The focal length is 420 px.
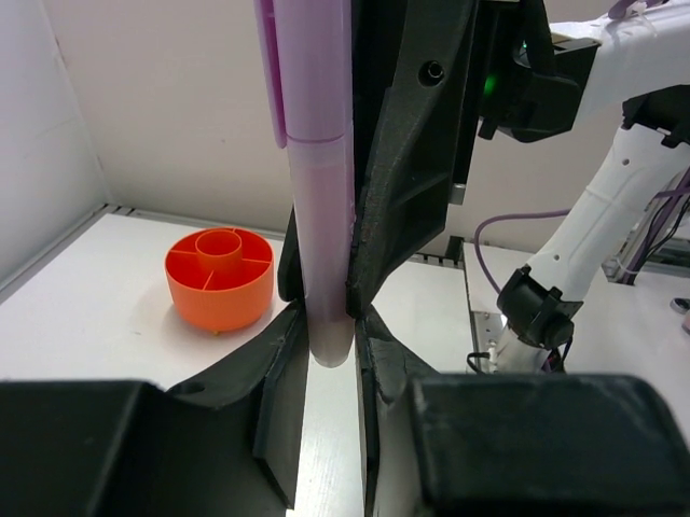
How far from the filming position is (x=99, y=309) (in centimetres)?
61.5

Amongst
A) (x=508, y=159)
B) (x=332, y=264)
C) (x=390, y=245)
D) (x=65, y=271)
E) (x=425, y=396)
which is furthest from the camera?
(x=508, y=159)

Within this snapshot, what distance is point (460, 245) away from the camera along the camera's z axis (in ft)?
2.756

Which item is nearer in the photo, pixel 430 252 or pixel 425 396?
pixel 425 396

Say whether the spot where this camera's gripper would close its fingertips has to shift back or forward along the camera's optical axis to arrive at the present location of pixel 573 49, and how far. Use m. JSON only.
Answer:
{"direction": "forward", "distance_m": 0.093}

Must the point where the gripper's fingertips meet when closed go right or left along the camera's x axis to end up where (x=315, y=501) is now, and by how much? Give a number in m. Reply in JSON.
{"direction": "left", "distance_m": 0.028}

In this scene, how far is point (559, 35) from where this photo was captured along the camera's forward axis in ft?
0.860

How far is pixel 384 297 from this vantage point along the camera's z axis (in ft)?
2.297

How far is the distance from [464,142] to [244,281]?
48.2 centimetres

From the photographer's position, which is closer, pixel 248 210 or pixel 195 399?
pixel 195 399

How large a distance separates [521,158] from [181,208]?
2.225 ft

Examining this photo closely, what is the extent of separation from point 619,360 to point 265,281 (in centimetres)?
54.3

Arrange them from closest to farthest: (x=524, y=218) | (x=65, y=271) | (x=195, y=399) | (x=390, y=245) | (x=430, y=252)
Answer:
(x=195, y=399), (x=390, y=245), (x=65, y=271), (x=524, y=218), (x=430, y=252)

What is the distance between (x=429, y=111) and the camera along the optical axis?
0.127 m

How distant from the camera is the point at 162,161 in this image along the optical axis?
82.8 centimetres

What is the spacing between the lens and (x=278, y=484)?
0.093m

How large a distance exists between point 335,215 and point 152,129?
809 mm

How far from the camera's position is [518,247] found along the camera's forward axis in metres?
0.844

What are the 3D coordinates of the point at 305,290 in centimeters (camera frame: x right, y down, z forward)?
(-1.3, 0.8, 12.9)

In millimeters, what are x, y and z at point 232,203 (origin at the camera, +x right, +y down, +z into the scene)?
(-238, -126, 868)

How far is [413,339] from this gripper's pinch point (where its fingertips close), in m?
0.502

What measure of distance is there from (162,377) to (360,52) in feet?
1.677

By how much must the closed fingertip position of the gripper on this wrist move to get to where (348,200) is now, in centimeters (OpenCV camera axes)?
(0.6, -3.3, -3.7)

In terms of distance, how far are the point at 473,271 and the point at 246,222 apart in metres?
0.473

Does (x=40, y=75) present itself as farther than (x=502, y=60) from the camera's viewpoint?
Yes

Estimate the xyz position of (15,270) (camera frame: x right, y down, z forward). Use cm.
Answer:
(-54.2, 1.1, 67.9)

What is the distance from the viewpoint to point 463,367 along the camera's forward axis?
0.598m
